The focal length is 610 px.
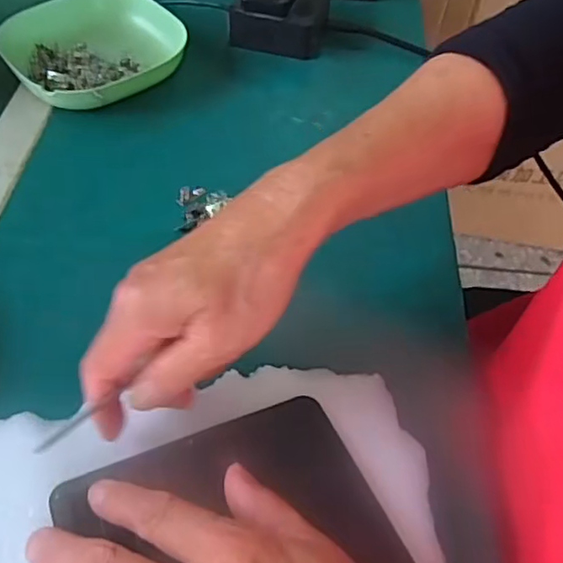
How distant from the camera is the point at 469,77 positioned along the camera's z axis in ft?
0.976

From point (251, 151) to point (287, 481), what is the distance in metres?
0.248

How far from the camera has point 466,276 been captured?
4.370 ft

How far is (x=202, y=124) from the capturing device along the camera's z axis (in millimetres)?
472

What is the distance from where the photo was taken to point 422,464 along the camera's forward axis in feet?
0.997

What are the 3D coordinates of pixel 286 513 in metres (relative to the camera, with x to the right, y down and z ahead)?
(0.001, 0.093, 0.257)

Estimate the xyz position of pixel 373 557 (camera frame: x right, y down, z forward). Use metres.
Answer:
(0.037, 0.117, 0.275)

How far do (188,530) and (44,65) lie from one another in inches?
16.06

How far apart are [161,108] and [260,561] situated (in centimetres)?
36.2

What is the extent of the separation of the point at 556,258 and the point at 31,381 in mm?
1241

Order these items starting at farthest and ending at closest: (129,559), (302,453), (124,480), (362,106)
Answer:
(362,106), (302,453), (124,480), (129,559)

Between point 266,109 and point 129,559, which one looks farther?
point 266,109

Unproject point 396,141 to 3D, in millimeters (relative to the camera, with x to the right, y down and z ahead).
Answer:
(51, -64, 281)

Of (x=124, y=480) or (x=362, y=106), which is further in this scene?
(x=362, y=106)

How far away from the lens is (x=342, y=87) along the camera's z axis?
1.649ft

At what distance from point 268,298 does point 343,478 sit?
10.3 centimetres

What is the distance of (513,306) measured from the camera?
0.451 meters

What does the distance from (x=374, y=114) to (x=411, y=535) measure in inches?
7.59

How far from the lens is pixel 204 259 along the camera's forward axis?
254mm

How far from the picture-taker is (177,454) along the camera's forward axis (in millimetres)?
289

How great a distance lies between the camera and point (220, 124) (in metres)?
0.471

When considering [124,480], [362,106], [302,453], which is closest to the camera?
[124,480]
